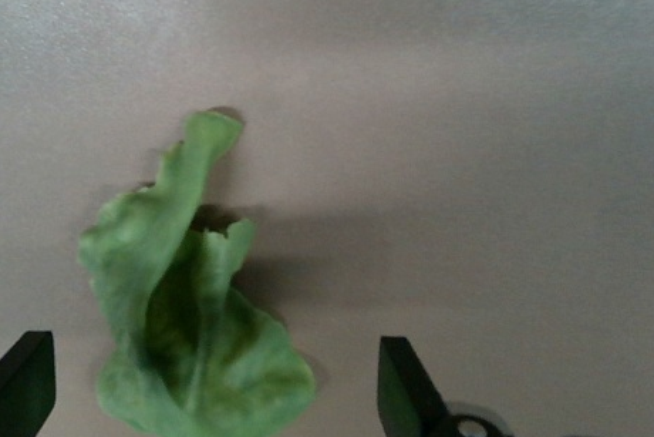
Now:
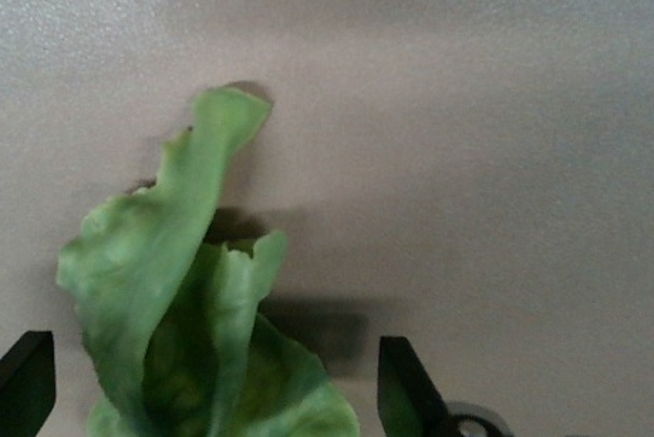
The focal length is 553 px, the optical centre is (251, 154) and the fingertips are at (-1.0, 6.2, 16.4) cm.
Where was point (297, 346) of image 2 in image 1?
[264, 315]
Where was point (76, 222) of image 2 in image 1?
[92, 214]
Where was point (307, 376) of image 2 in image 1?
[273, 341]
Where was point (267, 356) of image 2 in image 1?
[240, 321]
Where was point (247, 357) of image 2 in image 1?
[224, 317]
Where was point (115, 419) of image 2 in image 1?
[120, 372]
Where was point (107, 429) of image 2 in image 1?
[113, 381]
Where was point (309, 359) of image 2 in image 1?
[274, 326]
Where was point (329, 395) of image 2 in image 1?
[290, 356]
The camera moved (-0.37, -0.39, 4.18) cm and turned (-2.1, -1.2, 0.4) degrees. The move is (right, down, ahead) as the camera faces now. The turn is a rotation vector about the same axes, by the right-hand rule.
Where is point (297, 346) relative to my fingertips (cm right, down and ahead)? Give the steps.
In image 1: (264, 315)
Lens distortion: small
Corrected for the turn = (264, 315) rotated by (2.1, 1.2, -0.4) degrees = (276, 293)
Parallax in y = 293 - 346 = -53 px
Pixels from centre = 293 - 154 = 139 px
Depth = (focal length * move down - pixels from centre * move ahead) / parallax = (553 * (-0.39) - 139 * 4.18) / (-53) = (-215.67 - 581.02) / (-53) = -796.69 / (-53) = 15.0 cm
Right of the camera = (x - centre x) * depth / focal length = (297 - 251) * 15.0 / 553 = 1.2 cm
Down from the camera = (y - centre y) * depth / focal length = (346 - 154) * 15.0 / 553 = 5.2 cm
From the fingertips = (right, down, depth) - fingertips = (1.2, 5.2, 15.0) - (-1.0, 6.2, 16.4) = (2.2, -1.0, -1.4) cm
Is that point where the fingertips would close? maybe
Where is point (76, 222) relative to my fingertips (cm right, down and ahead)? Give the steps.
In image 1: (92, 214)
Lens distortion: small
Corrected for the turn = (92, 214) rotated by (2.1, 1.2, -0.4) degrees = (105, 194)
Parallax in x = 105 - 76 = 29 px
Pixels from centre = 105 - 251 = -146 px
Depth = (focal length * move right - pixels from centre * move ahead) / parallax = (553 * (-0.37) - (-146) * 4.18) / 29 = (-204.61 - (-610.28)) / 29 = 405.67 / 29 = 14.0 cm
Right of the camera = (x - centre x) * depth / focal length = (76 - 251) * 14.0 / 553 = -4.4 cm
Down from the camera = (y - centre y) * depth / focal length = (222 - 154) * 14.0 / 553 = 1.7 cm
From the fingertips = (right, down, depth) - fingertips = (-4.4, 1.7, 14.0) - (-1.0, 6.2, 16.4) = (-3.4, -4.5, -2.4) cm
Is that point where the fingertips would close? no
